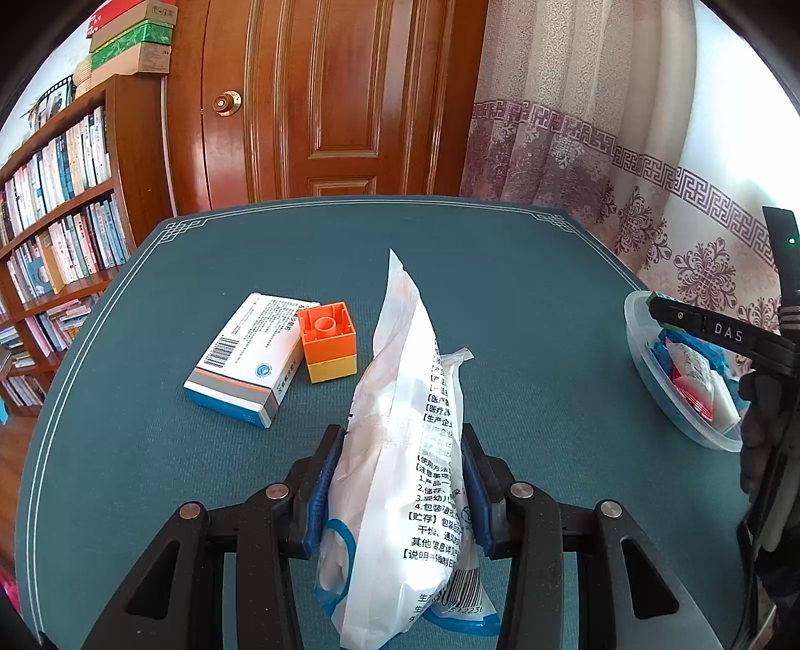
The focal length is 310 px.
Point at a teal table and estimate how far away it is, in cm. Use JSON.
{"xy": [500, 280], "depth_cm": 31.4}
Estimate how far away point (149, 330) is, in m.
0.216
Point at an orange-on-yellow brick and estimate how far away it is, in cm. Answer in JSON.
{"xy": [328, 340], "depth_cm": 17.4}
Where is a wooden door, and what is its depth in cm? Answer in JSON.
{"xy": [340, 100], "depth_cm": 57.8}
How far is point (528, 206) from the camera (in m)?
0.512
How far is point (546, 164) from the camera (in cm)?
45.4
